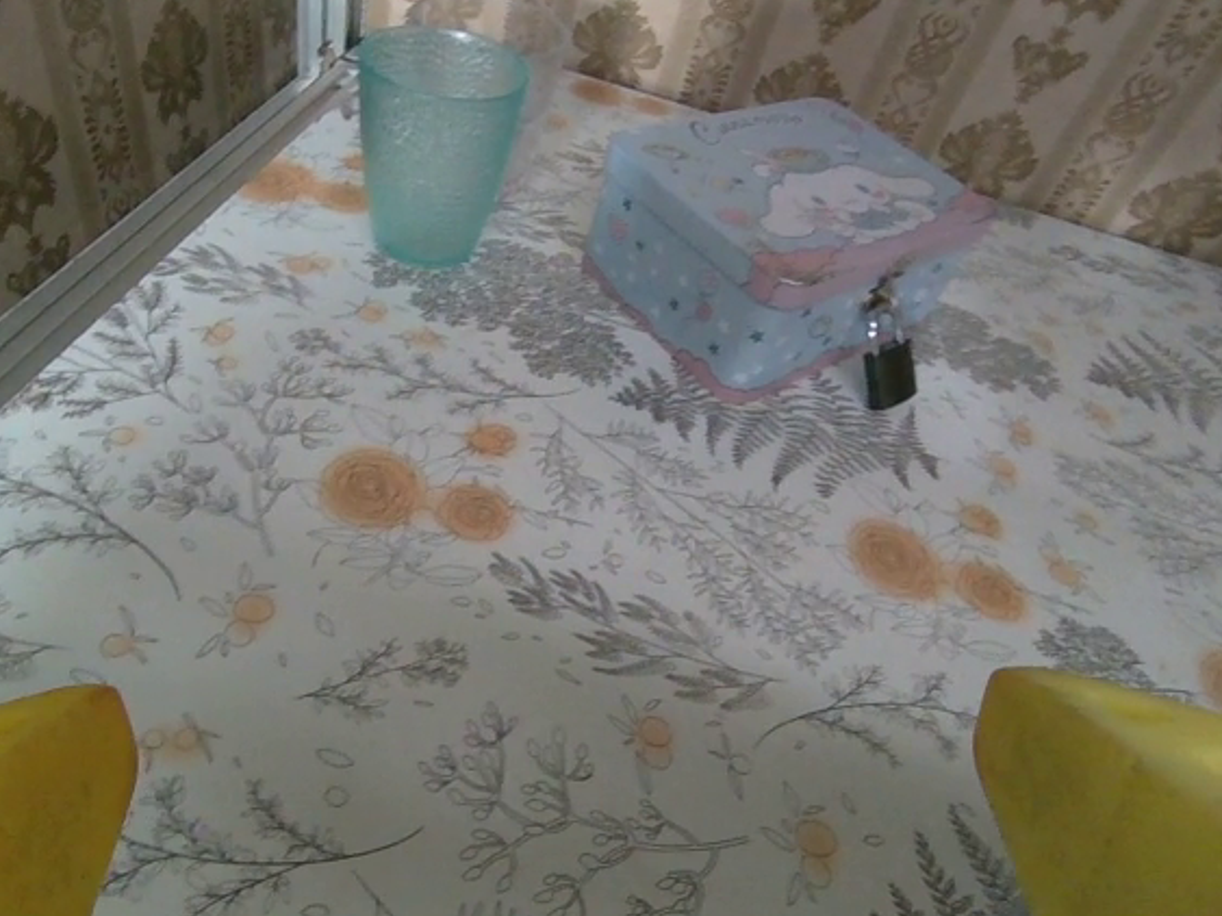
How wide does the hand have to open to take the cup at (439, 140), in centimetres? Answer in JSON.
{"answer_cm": 6.9}
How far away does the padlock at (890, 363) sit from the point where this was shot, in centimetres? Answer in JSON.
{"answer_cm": 41.1}
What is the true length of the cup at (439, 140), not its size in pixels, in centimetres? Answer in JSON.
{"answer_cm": 11.3}
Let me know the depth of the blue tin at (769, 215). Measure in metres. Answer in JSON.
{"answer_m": 0.383}
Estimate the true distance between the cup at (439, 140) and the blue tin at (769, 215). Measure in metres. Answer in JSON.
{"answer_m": 0.152}
